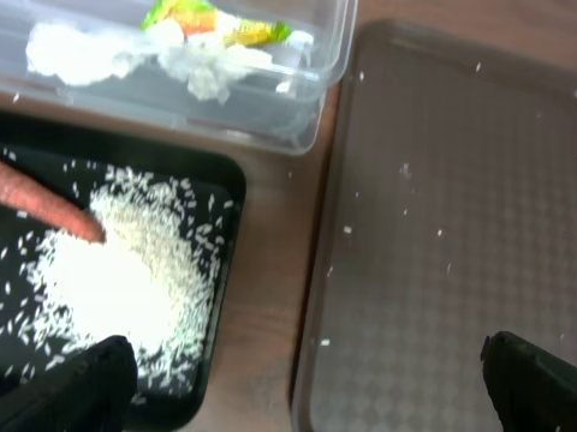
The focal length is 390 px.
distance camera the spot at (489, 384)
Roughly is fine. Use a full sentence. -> The spot at (489, 384) sits 4 in from the camera.
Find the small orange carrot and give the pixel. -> (23, 191)
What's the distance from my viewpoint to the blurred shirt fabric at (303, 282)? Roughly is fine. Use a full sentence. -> I can't spot any blurred shirt fabric.
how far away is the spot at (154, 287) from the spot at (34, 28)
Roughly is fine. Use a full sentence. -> Measured point to point, the spot at (34, 28) and the spot at (154, 287) are 9 in apart.
